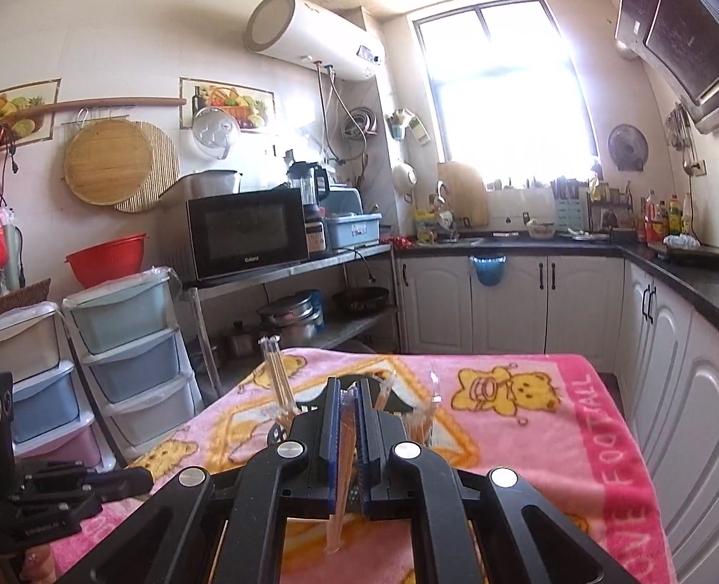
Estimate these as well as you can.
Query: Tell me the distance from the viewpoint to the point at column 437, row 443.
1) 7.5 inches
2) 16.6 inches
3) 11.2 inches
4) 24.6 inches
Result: 2
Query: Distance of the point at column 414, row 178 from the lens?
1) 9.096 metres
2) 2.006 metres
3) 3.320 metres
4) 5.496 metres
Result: 2
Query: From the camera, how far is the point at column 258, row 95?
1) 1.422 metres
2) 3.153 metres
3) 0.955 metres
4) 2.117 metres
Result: 1
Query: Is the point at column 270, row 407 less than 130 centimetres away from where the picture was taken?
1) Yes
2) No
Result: 1
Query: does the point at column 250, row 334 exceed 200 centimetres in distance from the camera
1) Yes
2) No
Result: 2
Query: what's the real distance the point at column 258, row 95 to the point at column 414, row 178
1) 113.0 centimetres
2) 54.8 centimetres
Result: 1
